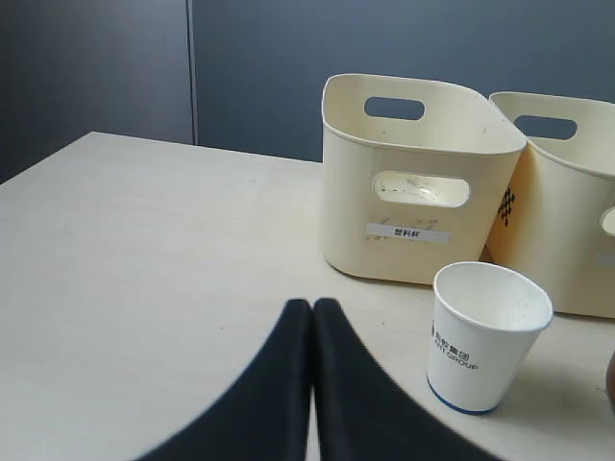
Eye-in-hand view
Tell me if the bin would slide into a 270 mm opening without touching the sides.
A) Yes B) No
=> A) Yes
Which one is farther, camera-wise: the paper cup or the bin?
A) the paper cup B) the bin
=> B) the bin
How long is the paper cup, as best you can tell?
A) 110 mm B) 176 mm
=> A) 110 mm
